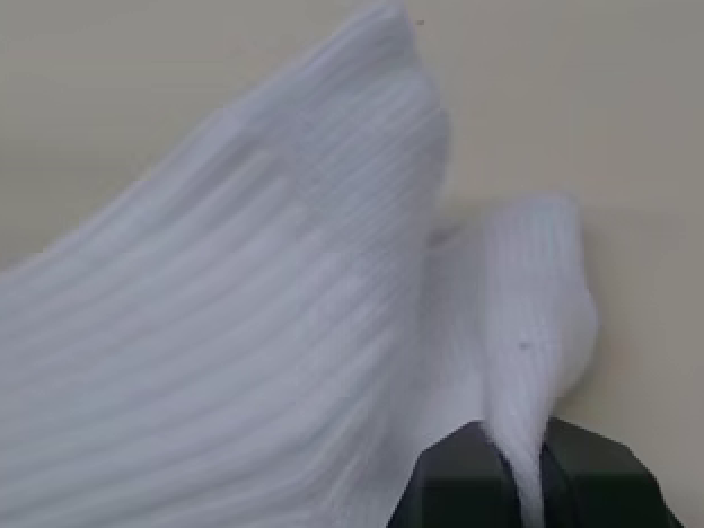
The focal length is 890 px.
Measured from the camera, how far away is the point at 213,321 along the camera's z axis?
0.358 feet

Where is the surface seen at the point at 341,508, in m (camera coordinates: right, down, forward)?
(-0.001, 0.026, 0.094)

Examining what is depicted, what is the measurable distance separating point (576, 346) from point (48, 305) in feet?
0.22

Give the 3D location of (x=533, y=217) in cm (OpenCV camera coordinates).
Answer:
(2.3, -0.6, 11.0)

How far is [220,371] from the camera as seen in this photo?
10.5 centimetres

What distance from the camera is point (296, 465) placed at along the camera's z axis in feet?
0.32

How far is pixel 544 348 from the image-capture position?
90 millimetres

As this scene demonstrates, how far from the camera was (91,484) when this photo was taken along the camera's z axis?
0.10m

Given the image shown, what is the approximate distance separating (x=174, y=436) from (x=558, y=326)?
0.04 meters

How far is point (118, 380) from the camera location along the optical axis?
4.25 inches

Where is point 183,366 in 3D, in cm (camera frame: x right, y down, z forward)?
(-2.0, 1.2, 10.7)

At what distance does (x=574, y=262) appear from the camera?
10.5 cm

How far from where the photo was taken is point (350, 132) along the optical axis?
4.49 inches

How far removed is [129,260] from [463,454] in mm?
58

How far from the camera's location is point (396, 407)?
0.10 meters
